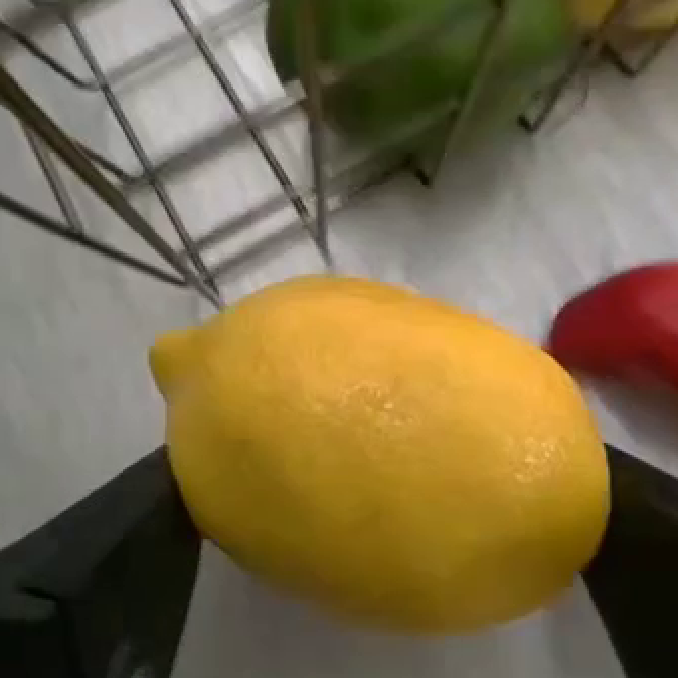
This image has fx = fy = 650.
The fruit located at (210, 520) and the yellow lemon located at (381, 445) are 1.0 inches apart.
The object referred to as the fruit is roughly 2.7 inches long.
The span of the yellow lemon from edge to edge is 1.8 inches.
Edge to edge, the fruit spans 1.8 inches.
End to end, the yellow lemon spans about 2.7 inches.
